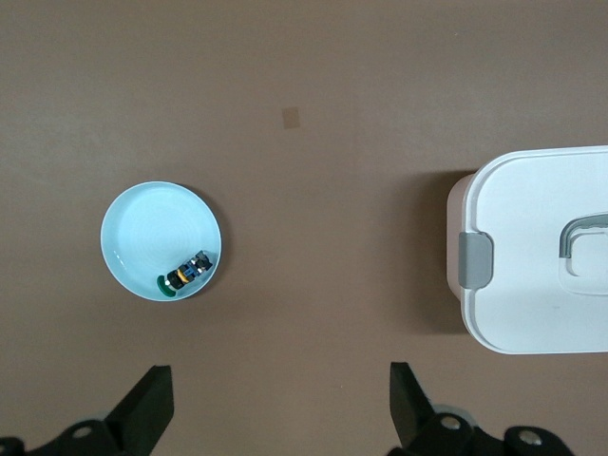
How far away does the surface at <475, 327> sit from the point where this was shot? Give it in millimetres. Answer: About 434 millimetres.
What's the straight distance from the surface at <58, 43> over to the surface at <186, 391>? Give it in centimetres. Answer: It's about 57.6 centimetres.
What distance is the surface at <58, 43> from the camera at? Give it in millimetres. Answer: 538 millimetres or so.
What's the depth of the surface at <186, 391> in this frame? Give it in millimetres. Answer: It's roughly 615 millimetres from the lens.
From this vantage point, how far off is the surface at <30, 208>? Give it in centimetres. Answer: Depth: 57.5 centimetres.
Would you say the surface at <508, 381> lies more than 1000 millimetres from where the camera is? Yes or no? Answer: no
